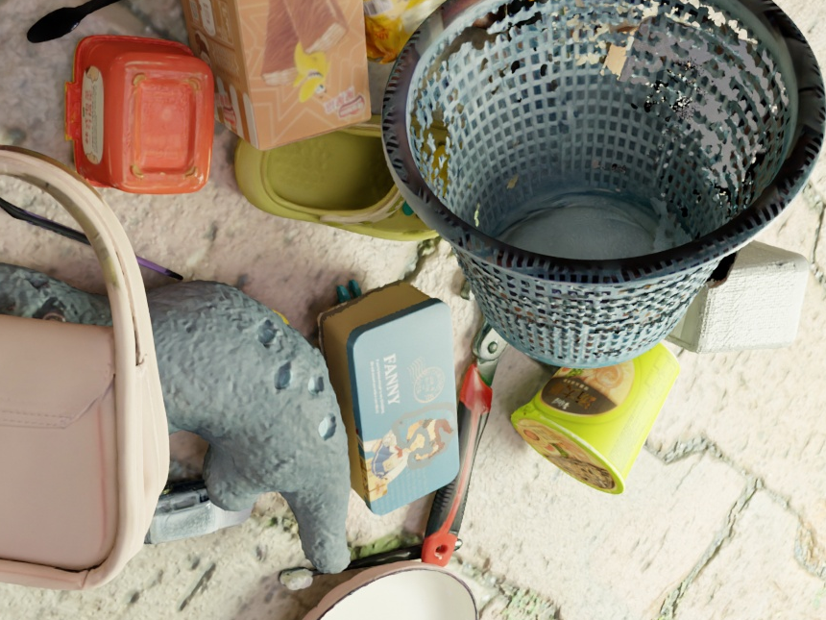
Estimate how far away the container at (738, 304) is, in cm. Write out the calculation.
Edge pixels: (666, 338), (795, 337)
Physical span ~ 11.8 cm
Span in the image = sqrt((795 - 666)**2 + (338 - 337)**2) = 129 px
Focal length ~ 880 px
Distance = focal length * physical span / span in the image = 880 * 11.8 / 129 = 80.5 cm
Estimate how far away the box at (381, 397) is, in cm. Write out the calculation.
Edge pixels: (381, 287), (395, 510)
Physical span ~ 16.9 cm
Span in the image = sqrt((395 - 381)**2 + (510 - 287)**2) = 223 px
Distance = focal length * physical span / span in the image = 880 * 16.9 / 223 = 66.7 cm
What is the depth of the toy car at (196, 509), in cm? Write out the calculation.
Edge pixels: (148, 529), (250, 511)
Physical span ~ 7.6 cm
Span in the image = sqrt((250 - 148)**2 + (529 - 511)**2) = 104 px
Distance = focal length * physical span / span in the image = 880 * 7.6 / 104 = 64.3 cm
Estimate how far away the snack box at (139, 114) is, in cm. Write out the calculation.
Edge pixels: (137, 36), (137, 193)
Physical span ~ 9.3 cm
Span in the image = 193 - 36 = 157 px
Distance = focal length * physical span / span in the image = 880 * 9.3 / 157 = 52.1 cm
